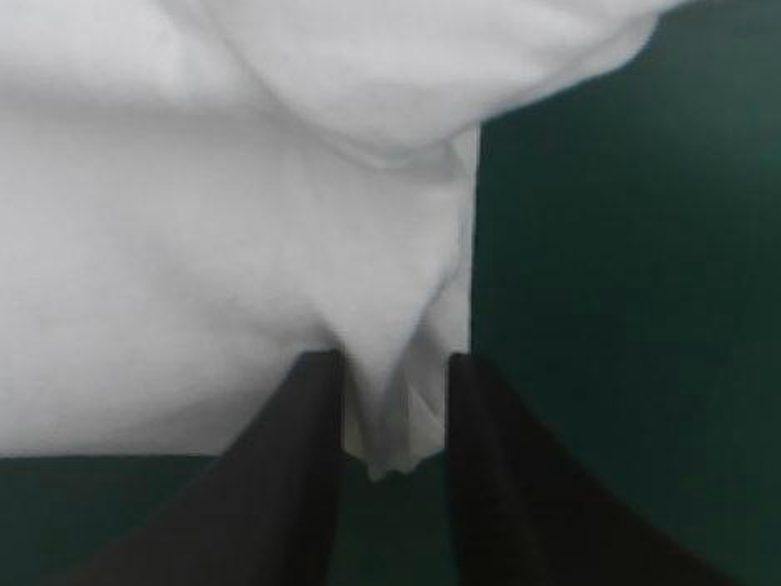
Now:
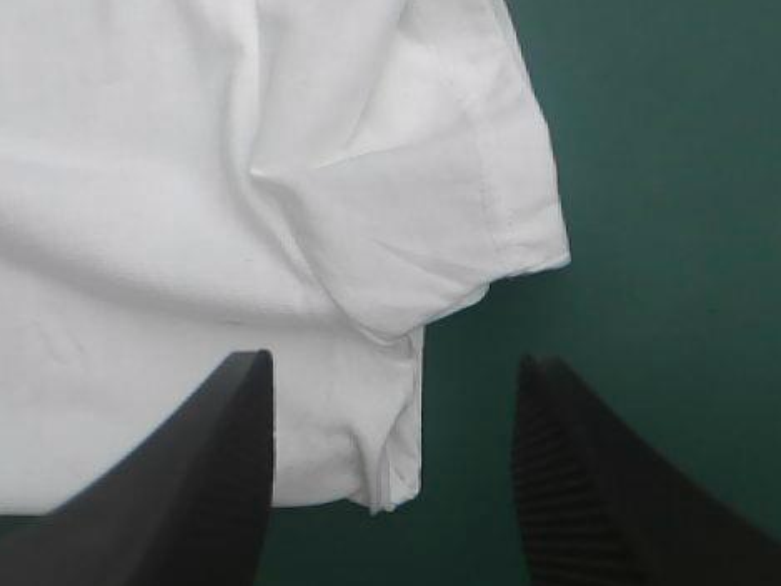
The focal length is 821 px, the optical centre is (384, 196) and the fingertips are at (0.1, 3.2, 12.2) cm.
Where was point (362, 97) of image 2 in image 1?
out of view
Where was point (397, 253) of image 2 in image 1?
out of view
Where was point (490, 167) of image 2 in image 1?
out of view
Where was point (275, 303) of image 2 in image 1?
[117, 76]
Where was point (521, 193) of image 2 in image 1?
out of view
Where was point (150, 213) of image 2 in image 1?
out of view
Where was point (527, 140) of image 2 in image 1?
out of view
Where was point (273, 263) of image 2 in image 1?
out of view
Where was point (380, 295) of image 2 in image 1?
[364, 55]
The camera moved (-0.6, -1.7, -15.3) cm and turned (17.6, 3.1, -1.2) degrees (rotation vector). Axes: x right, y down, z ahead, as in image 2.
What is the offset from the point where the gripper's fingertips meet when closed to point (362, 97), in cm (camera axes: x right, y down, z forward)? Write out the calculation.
Same point in image 1: out of view, so can't triangulate
Depth ≈ 26.2 cm
Right of the camera = (x − centre x) × depth ÷ focal length = (362 − 384) × 26.2 ÷ 821 = -0.7 cm
Down from the camera = (y − centre y) × depth ÷ focal length = (97 − 196) × 26.2 ÷ 821 = -3.2 cm
Offset = (right, down, depth) − fingertips = (-0.7, -3.2, 26.2) − (0.1, 3.2, 12.2) = (-0.8, -6.4, 14.0) cm
Between the fingers? no
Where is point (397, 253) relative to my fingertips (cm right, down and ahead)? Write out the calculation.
Same point in image 1: out of view, so can't triangulate
Depth ≈ 24.6 cm
Right of the camera = (x − centre x) × depth ÷ focal length = (397 − 384) × 24.6 ÷ 821 = 0.4 cm
Down from the camera = (y − centre y) × depth ÷ focal length = (253 − 196) × 24.6 ÷ 821 = 1.7 cm
Offset = (right, down, depth) − fingertips = (0.4, 1.7, 24.6) − (0.1, 3.2, 12.2) = (0.3, -1.5, 12.4) cm
Between the fingers? no
